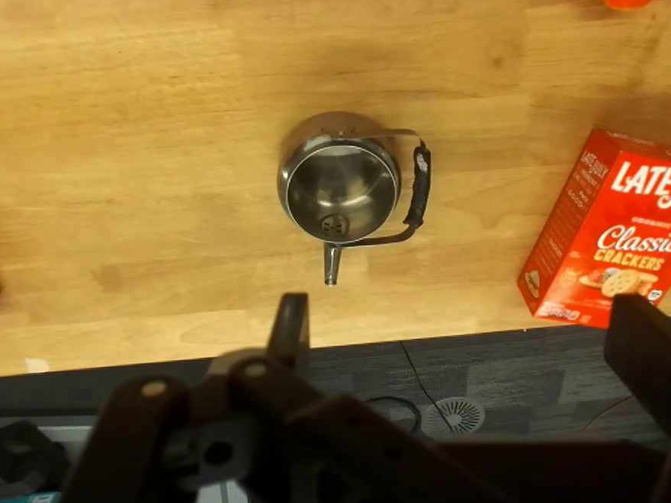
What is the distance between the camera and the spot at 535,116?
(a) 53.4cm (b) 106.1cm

(a) 53.4cm

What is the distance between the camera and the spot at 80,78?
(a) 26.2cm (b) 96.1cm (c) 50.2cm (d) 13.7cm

(c) 50.2cm

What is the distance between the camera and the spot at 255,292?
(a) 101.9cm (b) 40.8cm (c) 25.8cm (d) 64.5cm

(d) 64.5cm

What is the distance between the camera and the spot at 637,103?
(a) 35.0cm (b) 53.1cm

(b) 53.1cm

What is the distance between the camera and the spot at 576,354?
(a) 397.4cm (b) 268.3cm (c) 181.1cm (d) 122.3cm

(c) 181.1cm

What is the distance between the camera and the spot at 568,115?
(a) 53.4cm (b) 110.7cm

(a) 53.4cm

